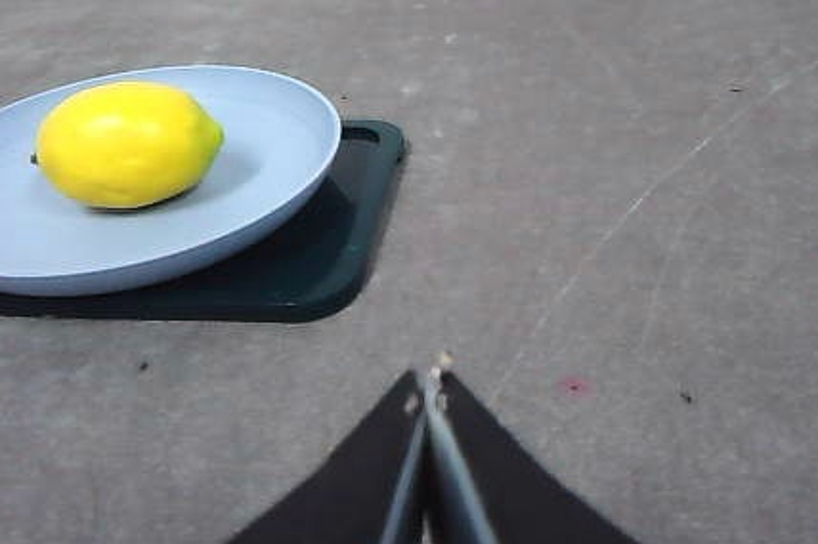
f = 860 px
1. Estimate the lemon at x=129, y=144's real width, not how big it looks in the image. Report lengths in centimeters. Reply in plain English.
The real-world width of the lemon at x=129, y=144 is close to 7.8 centimeters.
